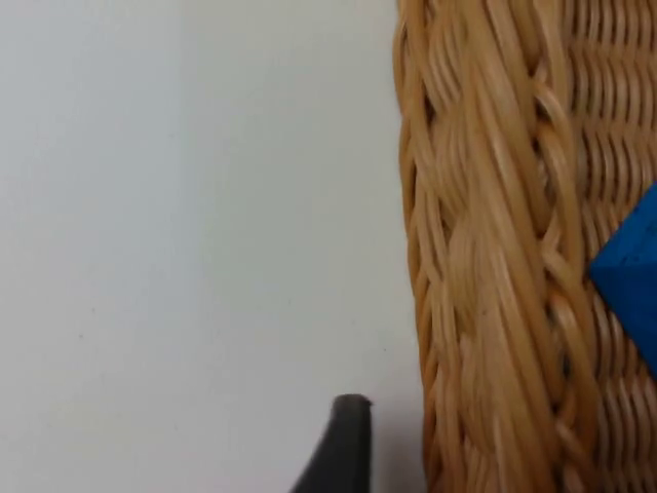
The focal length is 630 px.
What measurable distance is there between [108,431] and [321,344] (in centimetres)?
5.3

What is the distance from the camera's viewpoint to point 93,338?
5.48 inches

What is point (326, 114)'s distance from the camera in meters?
0.167

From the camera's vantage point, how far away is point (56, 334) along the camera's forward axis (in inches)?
5.37

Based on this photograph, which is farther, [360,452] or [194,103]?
[194,103]

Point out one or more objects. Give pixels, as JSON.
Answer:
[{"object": "blue cube", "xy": [631, 272]}]

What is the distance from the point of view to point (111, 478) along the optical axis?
5.43 inches

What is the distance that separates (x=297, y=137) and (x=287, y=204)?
0.060 feet

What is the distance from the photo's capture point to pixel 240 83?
0.524 feet

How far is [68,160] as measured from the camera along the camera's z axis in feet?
0.465

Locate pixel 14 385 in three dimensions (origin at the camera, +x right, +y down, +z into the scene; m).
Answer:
(-0.066, 0.027, 0.132)

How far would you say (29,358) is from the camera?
0.439 ft

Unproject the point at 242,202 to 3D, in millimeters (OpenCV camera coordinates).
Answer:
(-22, -14, 155)

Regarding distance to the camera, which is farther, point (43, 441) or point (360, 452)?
point (43, 441)

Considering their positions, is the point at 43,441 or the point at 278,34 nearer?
the point at 43,441

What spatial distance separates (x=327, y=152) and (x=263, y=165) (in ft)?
0.060

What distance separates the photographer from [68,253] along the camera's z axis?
0.139 meters

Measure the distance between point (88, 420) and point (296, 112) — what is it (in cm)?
8.9
